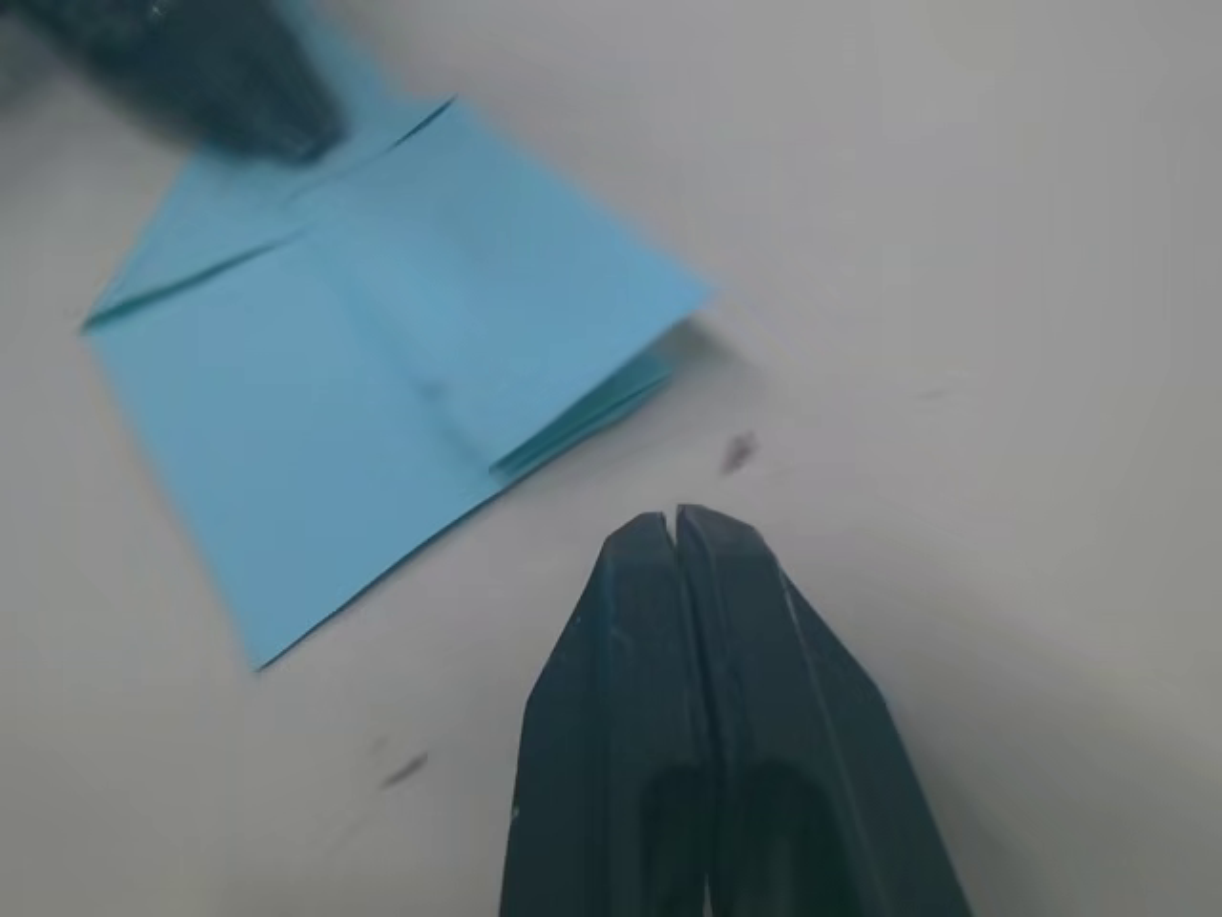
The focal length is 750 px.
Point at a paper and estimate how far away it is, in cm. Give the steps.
Position in the image: (346, 344)
Opposite edges: (205, 560), (515, 148)
Size in the image = sqrt((515 - 205)^2 + (560 - 148)^2) = 516 px
Physical size ≈ 9.5 cm
Depth = focal length * physical size / size in the image = 750 * 9.5 / 516 = 13.8 cm
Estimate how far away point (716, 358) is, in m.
0.128
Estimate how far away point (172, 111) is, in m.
0.138
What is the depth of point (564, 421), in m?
0.116
